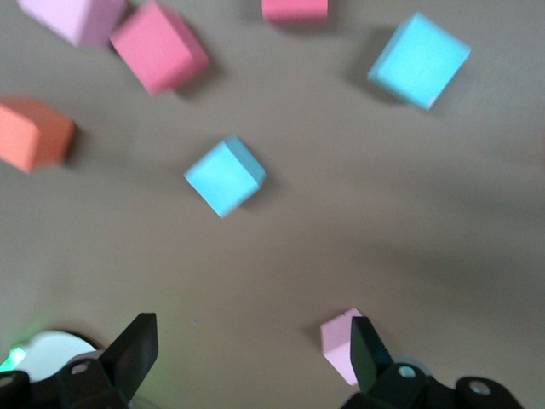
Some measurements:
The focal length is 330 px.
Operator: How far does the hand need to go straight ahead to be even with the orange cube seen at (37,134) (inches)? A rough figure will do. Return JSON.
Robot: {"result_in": 8}
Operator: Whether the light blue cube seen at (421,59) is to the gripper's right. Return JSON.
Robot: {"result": true}
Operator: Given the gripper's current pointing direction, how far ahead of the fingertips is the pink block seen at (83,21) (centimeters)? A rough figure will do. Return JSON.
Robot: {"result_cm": 18}
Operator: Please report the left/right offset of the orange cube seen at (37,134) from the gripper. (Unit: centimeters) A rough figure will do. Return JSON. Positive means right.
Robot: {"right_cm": -26}
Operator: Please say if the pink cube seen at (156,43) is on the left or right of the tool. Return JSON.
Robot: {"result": "left"}
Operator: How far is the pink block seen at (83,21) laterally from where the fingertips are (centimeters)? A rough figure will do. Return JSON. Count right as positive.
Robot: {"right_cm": -18}
